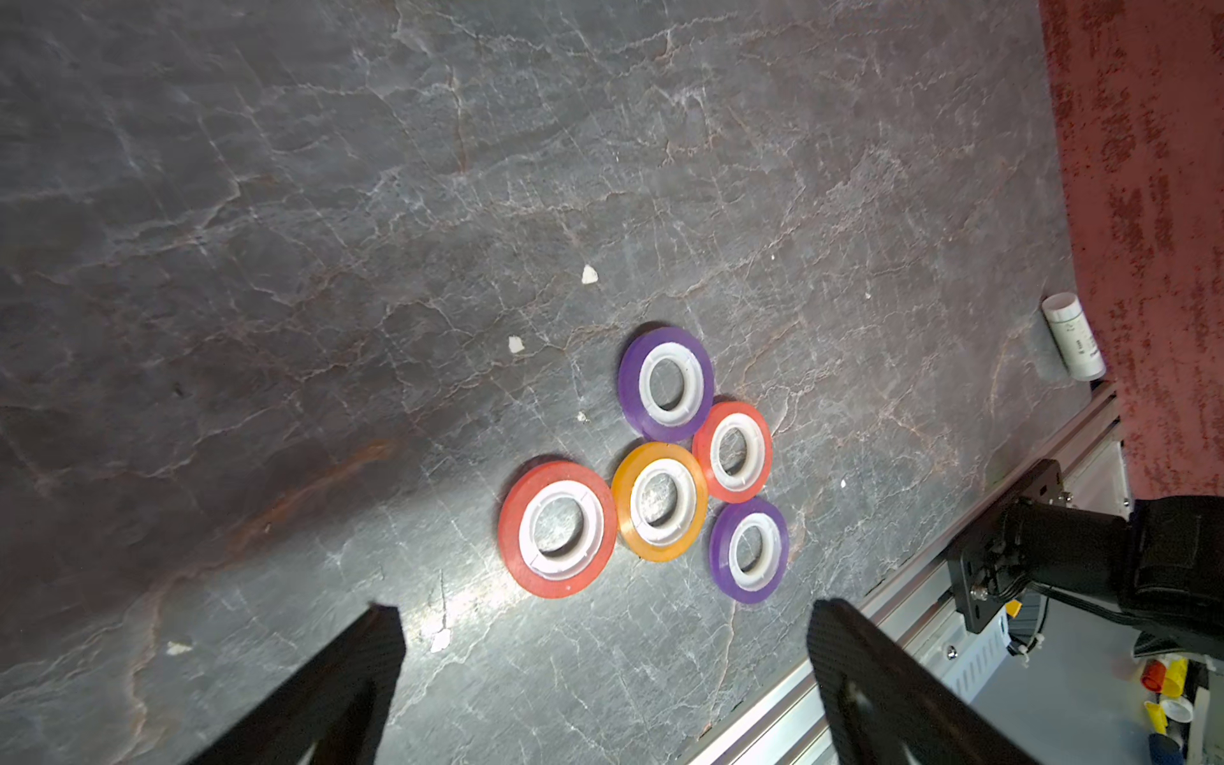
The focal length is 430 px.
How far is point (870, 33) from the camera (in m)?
0.317
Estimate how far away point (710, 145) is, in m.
0.243
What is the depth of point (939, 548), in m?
0.339
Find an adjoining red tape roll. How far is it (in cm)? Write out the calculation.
Location: (550, 575)
Edge pixels: (498, 529), (616, 529)
Span in pixels = 616 - 498 = 118 px
Actual span ~ 5.4 cm
Depth = focal length * actual span / span in pixels = 430 * 5.4 / 118 = 19.7 cm
